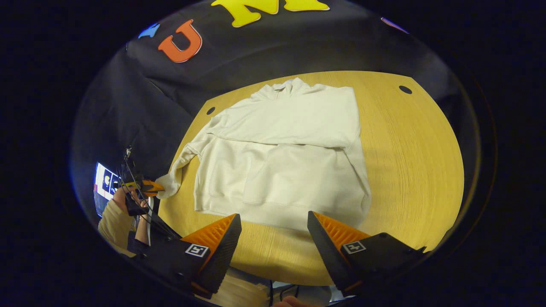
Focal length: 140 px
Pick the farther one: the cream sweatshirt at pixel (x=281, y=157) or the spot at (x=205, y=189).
the spot at (x=205, y=189)

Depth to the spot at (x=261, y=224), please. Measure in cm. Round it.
26 centimeters

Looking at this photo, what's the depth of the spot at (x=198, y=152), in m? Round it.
0.42 meters

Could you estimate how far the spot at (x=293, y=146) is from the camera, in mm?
292 millimeters

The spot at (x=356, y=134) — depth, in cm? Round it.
25 centimeters

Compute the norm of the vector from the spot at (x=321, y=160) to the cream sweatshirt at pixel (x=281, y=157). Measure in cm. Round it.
8 centimeters

